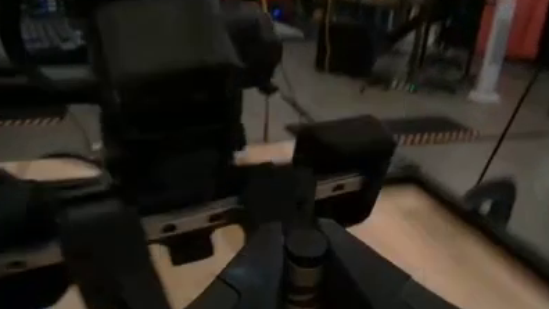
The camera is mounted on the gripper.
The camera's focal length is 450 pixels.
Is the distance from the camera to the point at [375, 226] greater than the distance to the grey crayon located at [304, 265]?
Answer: yep
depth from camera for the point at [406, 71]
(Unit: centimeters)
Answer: 448.9 centimeters
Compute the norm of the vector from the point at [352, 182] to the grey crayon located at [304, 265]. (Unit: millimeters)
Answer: 126 millimeters
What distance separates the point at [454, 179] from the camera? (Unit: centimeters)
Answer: 262.4 centimeters
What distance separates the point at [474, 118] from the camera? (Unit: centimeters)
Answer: 370.2 centimeters
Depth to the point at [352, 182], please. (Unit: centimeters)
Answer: 21.1 centimeters
